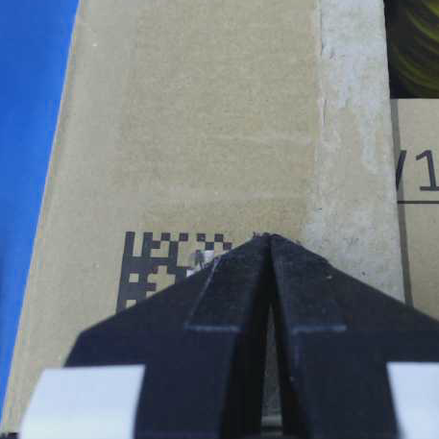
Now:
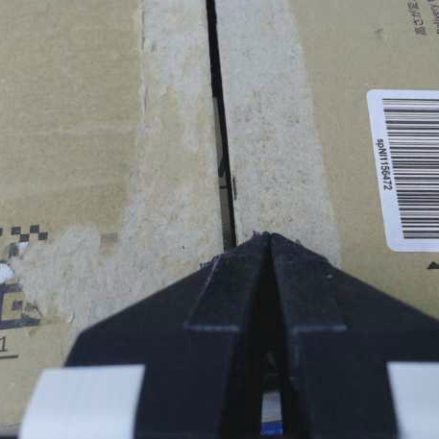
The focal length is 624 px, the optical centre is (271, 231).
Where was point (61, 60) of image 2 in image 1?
[239, 58]
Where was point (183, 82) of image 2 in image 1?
[362, 95]
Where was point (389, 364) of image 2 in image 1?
on the gripper
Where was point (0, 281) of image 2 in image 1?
hidden
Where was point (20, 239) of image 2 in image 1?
[206, 247]
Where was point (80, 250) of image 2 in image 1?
hidden
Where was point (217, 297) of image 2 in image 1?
on the gripper
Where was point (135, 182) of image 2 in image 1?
[316, 200]
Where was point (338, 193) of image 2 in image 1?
out of view
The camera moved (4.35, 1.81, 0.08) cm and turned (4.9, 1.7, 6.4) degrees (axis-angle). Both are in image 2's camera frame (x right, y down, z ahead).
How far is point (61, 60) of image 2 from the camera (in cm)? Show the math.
Same point in image 1: (239, 58)
Lens distortion: small
Without the rotation = (239, 58) rotated by (-4.9, -1.7, -6.4) degrees = (205, 119)
Shift in x = 205 - 61 = 144 px
Pixels from centre = 205 - 271 = -66 px
Depth = (focal length * move right - pixels from centre * move ahead) / shift = (624 * 4.35 - (-66) * 0.08) / 144 = (2714.4 - (-5.28)) / 144 = 2719.68 / 144 = 18.9 cm
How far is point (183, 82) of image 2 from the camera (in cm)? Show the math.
Same point in image 1: (362, 95)
Lens distortion: small
Without the rotation = (362, 95) rotated by (-4.9, -1.7, -6.4) degrees = (329, 142)
Shift in x = 329 - 183 = 146 px
Pixels from centre = 329 - 271 = 58 px
Depth = (focal length * move right - pixels from centre * move ahead) / shift = (624 * 4.35 - 58 * 0.08) / 146 = (2714.4 - 4.64) / 146 = 2709.76 / 146 = 18.6 cm
